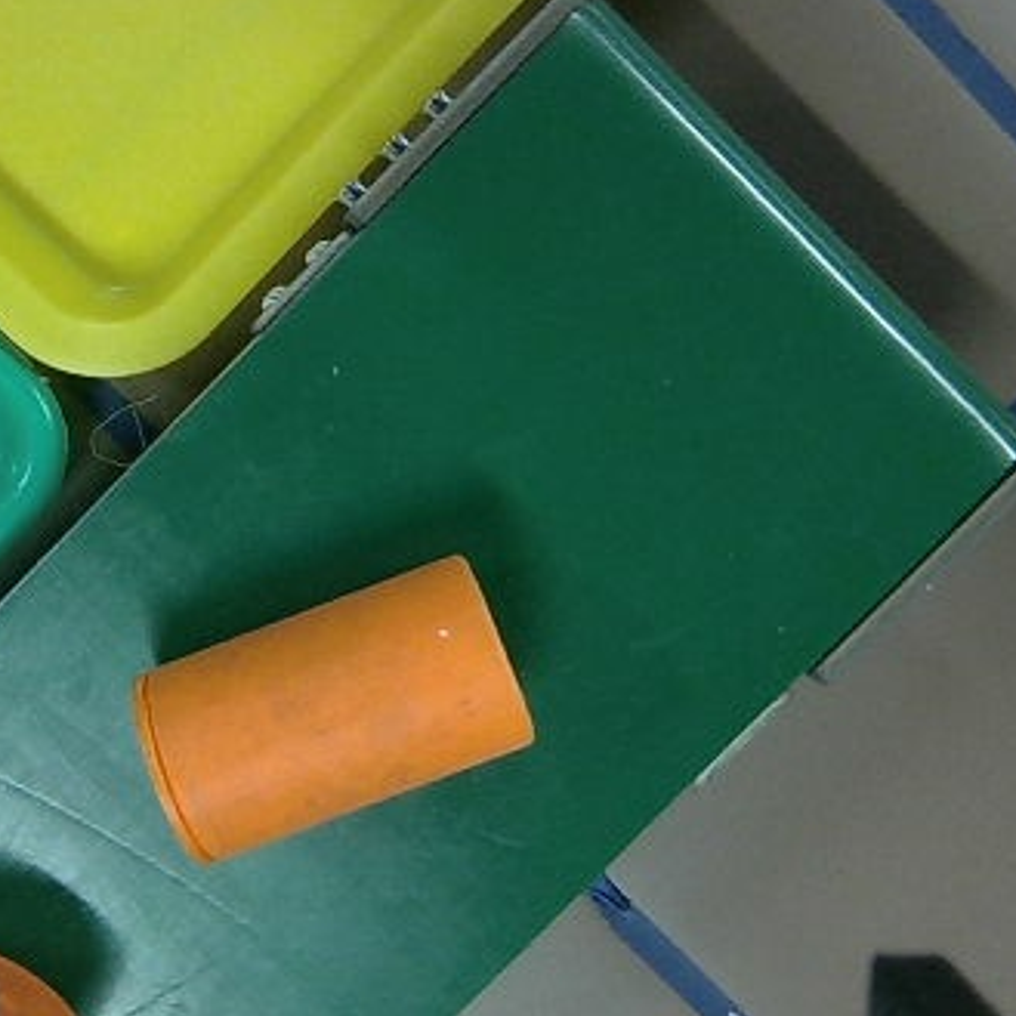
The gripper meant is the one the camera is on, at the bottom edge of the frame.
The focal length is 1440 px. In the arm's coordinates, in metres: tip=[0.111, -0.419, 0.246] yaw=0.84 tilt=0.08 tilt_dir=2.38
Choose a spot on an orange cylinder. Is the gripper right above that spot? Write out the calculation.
Orange cylinder: pixel (353, 702)
Going straight down, the gripper lands at: (371, 724)
Offset right in the picture ≈ -0.004 m
Offset up in the picture ≈ 0.004 m
Picture right, in the arm's axes = (cos(yaw), sin(yaw)) = (cos(0.84), sin(0.84)) = (0.667, 0.745)
Picture up, in the arm's axes = (-sin(yaw), cos(yaw)) = (-0.745, 0.667)
Move = offset right × picture right + offset up × picture up = -0.004 × (0.667, 0.745) + 0.004 × (-0.745, 0.667) = (-0.006, 0.000) m
Target = tip + move = (0.111, -0.419) + (-0.006, 0.000) = (0.105, -0.419) m
Distance to move = √((-0.006)² + 0.000²) = 0.006 m
Lined up (within 0.02 m)? 0.006 < 0.02, so yes
